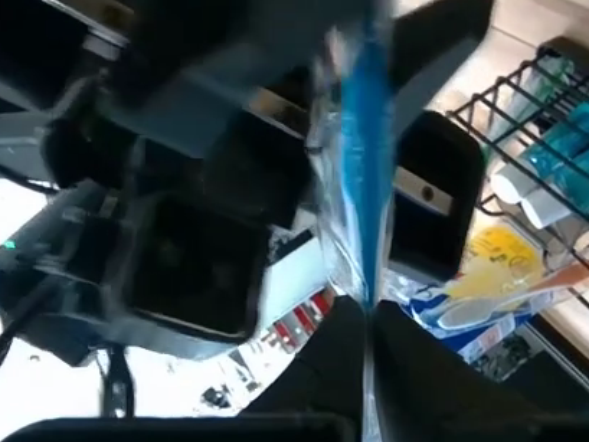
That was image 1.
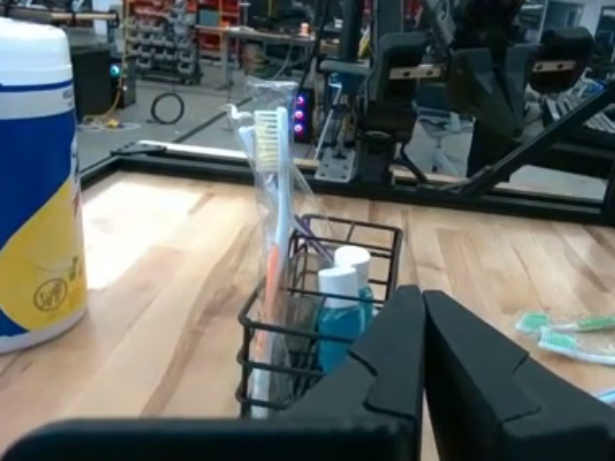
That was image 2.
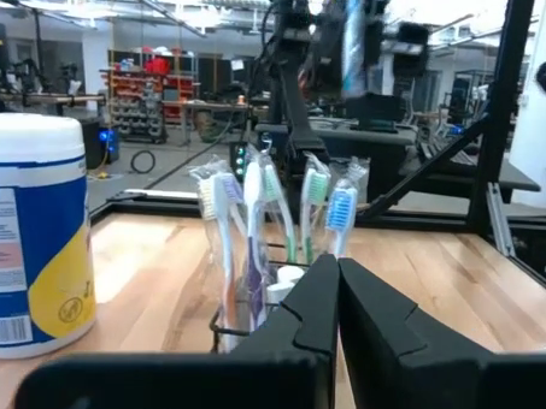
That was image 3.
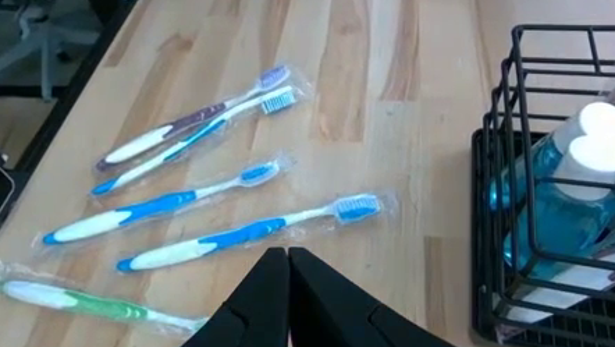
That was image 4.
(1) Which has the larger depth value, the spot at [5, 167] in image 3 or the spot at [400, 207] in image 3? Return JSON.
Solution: {"value": "spot at [400, 207] in image 3"}
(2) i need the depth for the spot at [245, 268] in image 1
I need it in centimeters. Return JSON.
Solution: {"value_cm": 16.8}
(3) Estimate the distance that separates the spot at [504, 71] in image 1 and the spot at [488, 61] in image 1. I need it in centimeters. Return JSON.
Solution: {"value_cm": 2.2}
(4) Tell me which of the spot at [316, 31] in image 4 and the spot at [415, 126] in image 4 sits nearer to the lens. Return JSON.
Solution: {"value": "spot at [415, 126] in image 4"}
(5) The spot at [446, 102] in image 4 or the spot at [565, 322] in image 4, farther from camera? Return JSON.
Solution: {"value": "spot at [446, 102] in image 4"}
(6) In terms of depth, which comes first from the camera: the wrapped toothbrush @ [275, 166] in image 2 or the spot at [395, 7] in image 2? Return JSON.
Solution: {"value": "wrapped toothbrush @ [275, 166] in image 2"}
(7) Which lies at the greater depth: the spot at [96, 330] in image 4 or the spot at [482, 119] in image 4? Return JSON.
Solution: {"value": "spot at [482, 119] in image 4"}
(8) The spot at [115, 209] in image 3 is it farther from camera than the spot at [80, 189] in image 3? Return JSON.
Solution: {"value": true}
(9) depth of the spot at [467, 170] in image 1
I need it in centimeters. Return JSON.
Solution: {"value_cm": 19.4}
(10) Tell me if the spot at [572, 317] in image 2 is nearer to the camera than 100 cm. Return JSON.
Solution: {"value": true}
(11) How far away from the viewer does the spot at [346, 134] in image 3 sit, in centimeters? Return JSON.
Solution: {"value_cm": 103.8}
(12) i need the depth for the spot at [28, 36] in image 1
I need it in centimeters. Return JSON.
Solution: {"value_cm": 15.3}
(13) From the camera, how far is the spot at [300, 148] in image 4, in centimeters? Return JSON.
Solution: {"value_cm": 36.2}
